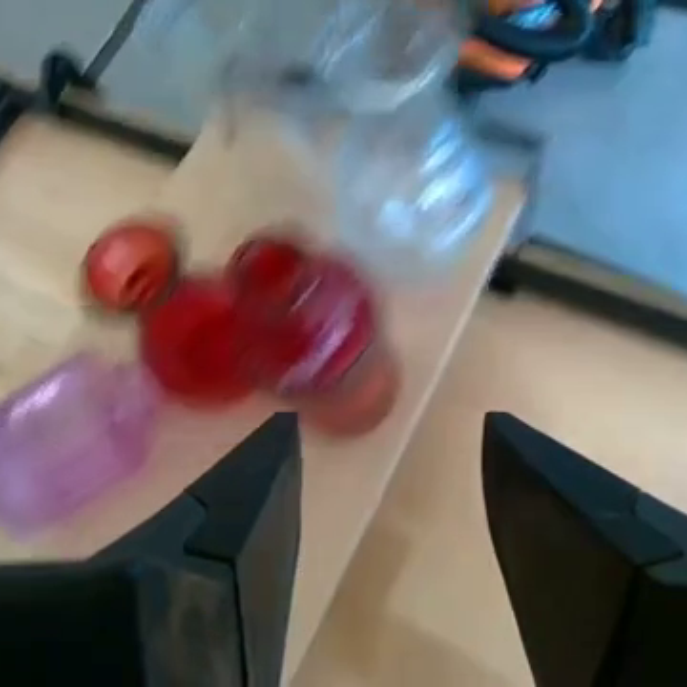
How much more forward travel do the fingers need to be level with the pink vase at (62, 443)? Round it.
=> Approximately 18 cm.
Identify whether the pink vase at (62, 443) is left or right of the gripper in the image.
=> Left!
